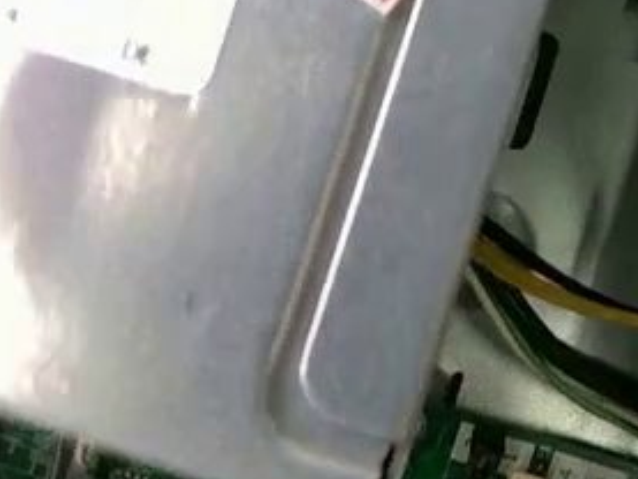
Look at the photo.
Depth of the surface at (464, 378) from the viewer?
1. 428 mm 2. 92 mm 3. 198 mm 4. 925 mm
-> 3
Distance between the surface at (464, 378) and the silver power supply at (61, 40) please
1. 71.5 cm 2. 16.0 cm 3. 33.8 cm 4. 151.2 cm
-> 2
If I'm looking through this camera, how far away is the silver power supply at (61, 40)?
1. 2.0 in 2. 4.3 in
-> 1
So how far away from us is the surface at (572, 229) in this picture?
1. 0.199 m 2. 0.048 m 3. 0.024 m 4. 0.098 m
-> 1
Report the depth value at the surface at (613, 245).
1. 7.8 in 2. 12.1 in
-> 1
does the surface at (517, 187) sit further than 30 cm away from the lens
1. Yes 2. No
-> 2
